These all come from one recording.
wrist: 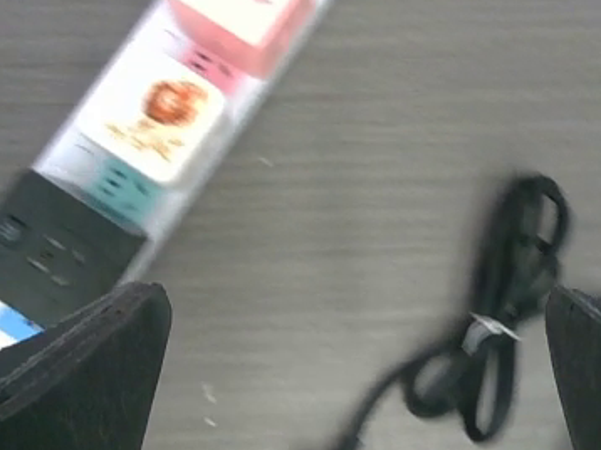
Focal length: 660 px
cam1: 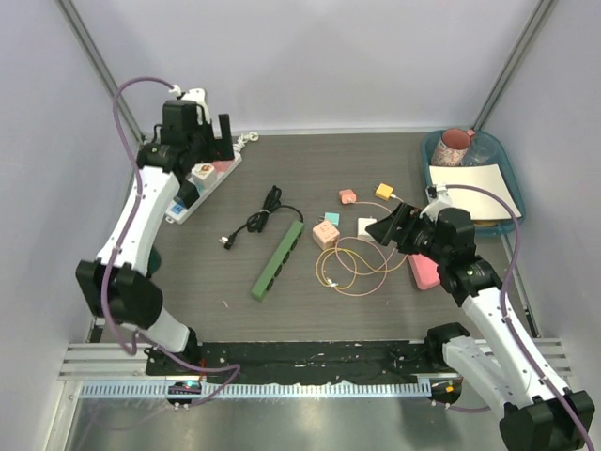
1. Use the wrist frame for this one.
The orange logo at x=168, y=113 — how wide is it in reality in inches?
approximately 1.0 in
